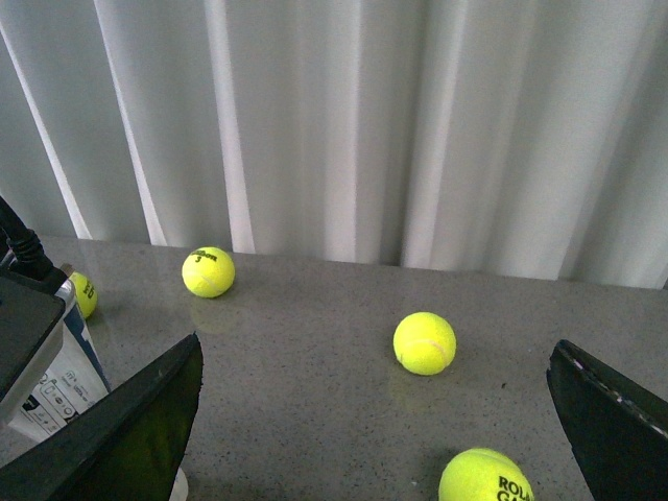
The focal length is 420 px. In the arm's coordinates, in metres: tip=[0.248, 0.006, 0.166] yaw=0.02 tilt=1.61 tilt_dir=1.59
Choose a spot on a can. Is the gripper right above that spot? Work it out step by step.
Can: pixel (56, 381)
Going straight down, the gripper lands: below the picture
Offset right in the picture ≈ -0.166 m
Offset up in the picture ≈ 0.093 m
Picture right, in the arm's axes = (cos(yaw), sin(yaw)) = (cos(0.02), sin(0.02)) = (1.000, 0.020)
Picture up, in the arm's axes = (-sin(yaw), cos(yaw)) = (-0.020, 1.000)
Move = offset right × picture right + offset up × picture up = -0.166 × (1.000, 0.020) + 0.093 × (-0.020, 1.000) = (-0.168, 0.090) m
Goal = tip + move = (0.248, 0.006) + (-0.168, 0.090) = (0.080, 0.096) m
Distance to move = √((-0.168)² + 0.090²) = 0.191 m
Lined up (within 0.02 m)? 0.191 ≥ 0.02, so no
